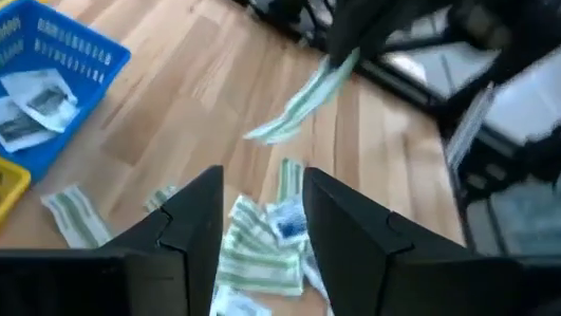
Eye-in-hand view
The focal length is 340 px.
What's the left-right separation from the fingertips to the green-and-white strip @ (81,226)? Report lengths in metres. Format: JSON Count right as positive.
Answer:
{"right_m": -0.135}
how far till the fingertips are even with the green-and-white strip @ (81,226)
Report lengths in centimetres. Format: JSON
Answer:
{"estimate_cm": 13.4}
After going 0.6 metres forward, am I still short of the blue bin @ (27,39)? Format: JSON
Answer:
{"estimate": false}
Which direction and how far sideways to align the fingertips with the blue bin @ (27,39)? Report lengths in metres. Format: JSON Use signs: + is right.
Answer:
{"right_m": -0.218}
